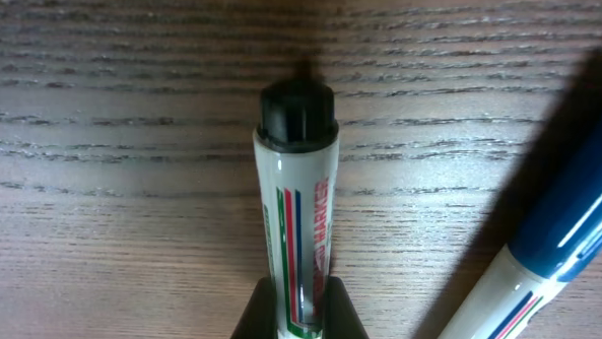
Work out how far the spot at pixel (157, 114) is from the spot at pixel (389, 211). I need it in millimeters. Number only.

59

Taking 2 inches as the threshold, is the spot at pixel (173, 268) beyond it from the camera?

yes

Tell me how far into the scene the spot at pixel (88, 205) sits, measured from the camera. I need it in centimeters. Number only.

8.7

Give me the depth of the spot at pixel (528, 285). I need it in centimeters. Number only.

7.5

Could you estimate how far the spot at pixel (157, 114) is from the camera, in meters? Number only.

0.070

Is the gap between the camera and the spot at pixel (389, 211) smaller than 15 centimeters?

yes

